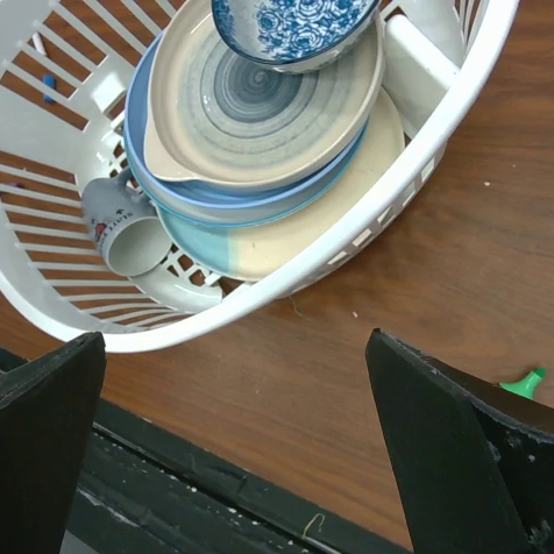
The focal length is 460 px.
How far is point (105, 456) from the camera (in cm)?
47.3
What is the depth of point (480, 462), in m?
0.080
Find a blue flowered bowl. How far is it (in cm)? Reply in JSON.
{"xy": [288, 35], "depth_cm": 33.8}
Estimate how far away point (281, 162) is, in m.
0.339
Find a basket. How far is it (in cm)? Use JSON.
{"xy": [21, 154], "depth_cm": 42.5}
